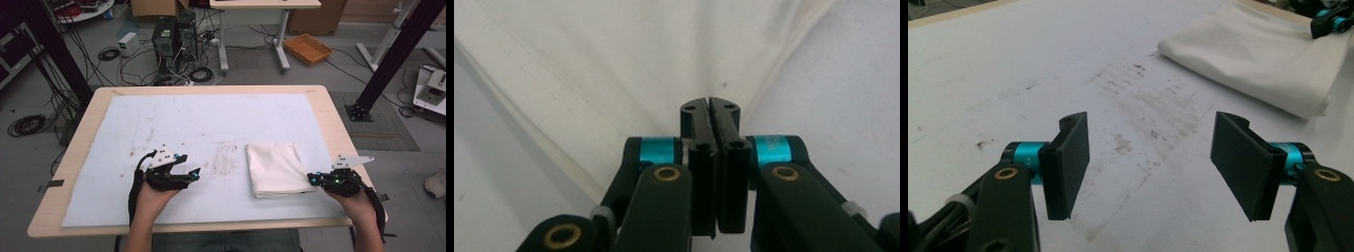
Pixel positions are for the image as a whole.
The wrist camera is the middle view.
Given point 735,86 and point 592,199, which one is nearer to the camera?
point 592,199

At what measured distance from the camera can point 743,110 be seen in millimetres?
139

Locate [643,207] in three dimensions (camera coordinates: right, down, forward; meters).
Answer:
(-0.007, 0.016, 0.063)

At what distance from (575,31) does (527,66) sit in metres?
0.034

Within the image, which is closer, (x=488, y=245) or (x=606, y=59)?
(x=488, y=245)

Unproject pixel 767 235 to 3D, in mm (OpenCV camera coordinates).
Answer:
(21, 25, 71)

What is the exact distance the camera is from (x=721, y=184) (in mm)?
83

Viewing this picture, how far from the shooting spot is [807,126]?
5.36 inches

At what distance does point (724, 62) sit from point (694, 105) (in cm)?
6.1

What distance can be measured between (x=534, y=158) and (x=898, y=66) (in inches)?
6.87

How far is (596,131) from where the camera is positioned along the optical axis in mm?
139

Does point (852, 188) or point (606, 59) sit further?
point (606, 59)

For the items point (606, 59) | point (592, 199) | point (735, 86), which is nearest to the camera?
point (592, 199)

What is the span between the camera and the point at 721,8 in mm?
175

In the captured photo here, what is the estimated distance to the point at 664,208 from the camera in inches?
2.47

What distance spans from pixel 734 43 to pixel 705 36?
0.016m

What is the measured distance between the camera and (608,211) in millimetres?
68

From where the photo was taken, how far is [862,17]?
164 mm

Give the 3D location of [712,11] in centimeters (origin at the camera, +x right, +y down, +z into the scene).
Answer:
(2.0, -6.4, 17.4)

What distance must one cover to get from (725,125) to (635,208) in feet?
0.130

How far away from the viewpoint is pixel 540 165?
5.50 inches

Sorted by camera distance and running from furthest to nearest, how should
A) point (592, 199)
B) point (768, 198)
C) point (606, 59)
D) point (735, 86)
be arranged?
1. point (606, 59)
2. point (735, 86)
3. point (592, 199)
4. point (768, 198)
